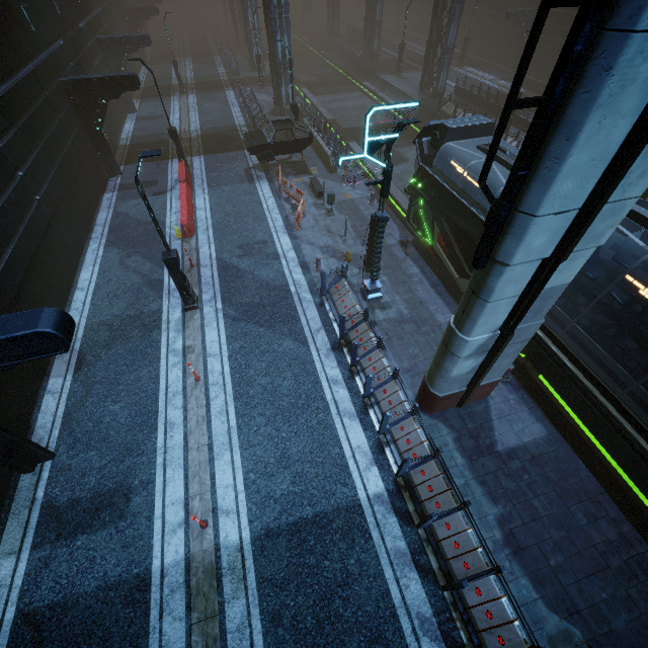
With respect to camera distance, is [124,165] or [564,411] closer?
[564,411]

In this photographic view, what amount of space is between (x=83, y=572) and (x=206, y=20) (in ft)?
277

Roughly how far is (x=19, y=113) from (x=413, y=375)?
17.7m

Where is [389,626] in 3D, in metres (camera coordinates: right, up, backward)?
(1.36, -6.27, -6.72)

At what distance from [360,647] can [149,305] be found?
12298 millimetres

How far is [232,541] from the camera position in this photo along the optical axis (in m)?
7.72

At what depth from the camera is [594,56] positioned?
11.3 feet

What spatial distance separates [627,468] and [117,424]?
536 inches

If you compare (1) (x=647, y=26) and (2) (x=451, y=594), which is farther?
(2) (x=451, y=594)

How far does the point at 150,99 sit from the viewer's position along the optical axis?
1184 inches

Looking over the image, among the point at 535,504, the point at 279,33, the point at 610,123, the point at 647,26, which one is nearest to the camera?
the point at 647,26

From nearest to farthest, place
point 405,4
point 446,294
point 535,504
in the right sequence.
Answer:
point 535,504
point 446,294
point 405,4

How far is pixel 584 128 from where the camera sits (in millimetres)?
3814

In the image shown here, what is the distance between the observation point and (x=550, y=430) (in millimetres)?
9352

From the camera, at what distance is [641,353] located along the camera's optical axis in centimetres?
922

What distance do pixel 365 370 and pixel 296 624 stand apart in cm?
629

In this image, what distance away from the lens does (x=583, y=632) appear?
21.7 ft

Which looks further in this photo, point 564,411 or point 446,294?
point 446,294

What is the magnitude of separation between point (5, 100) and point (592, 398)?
69.3 feet

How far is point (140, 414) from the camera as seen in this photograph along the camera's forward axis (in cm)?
984

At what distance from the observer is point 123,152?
2244 centimetres

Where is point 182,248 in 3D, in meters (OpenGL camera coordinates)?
(-6.65, 3.55, -15.25)

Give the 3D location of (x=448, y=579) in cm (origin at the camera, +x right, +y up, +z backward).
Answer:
(271, -558, -707)
